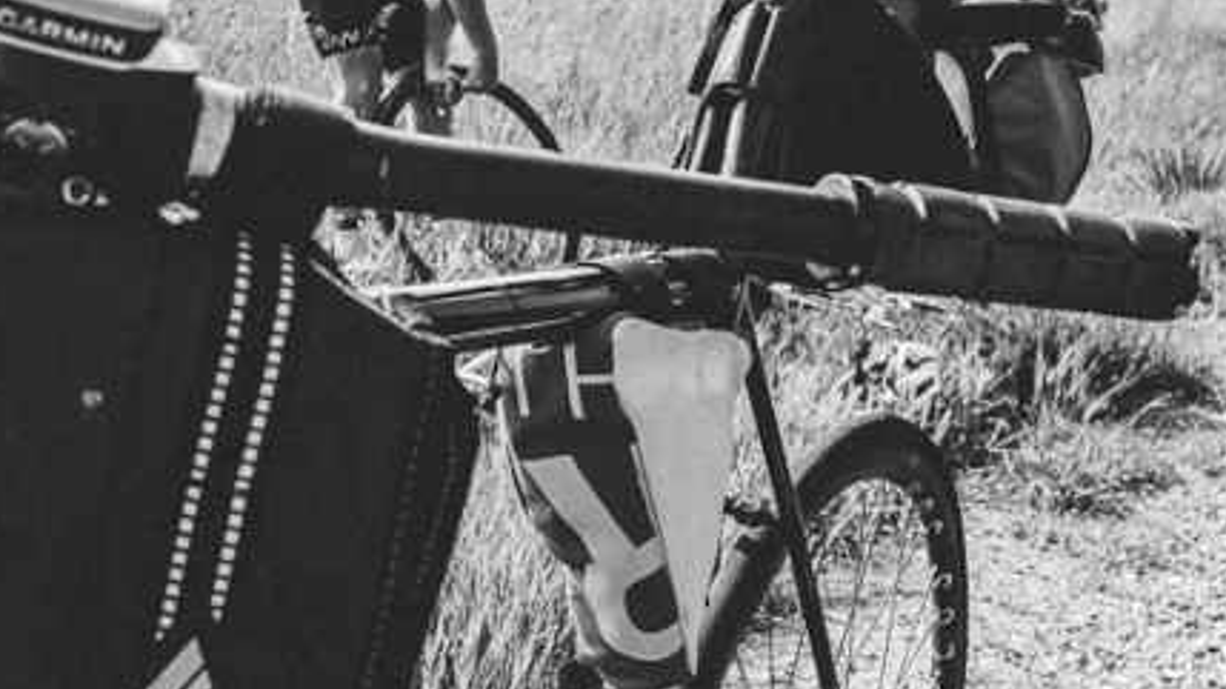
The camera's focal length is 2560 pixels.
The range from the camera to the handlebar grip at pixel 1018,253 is seven hundred fifty millimetres.
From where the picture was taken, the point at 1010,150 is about eight hundred ninety-one millimetres away.
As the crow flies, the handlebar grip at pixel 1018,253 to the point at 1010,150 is one hundred forty-nine millimetres.
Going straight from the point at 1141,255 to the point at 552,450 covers one hundred ninety-one millimetres.
